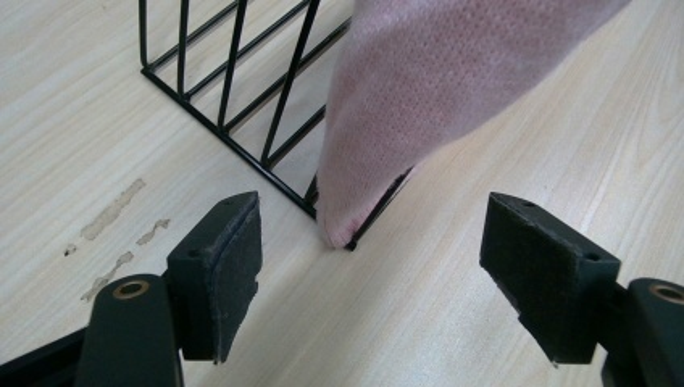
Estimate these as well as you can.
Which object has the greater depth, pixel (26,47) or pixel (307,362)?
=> pixel (26,47)
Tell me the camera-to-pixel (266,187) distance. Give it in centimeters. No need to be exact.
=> about 19cm
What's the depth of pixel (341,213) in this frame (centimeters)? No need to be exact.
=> about 14cm
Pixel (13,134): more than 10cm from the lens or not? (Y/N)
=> Y
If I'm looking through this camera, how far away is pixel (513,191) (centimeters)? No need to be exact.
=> about 20cm
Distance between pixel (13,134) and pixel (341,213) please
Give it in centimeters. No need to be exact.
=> about 19cm
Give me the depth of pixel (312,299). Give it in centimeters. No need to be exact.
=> about 18cm
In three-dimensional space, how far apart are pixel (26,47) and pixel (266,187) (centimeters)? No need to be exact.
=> about 17cm
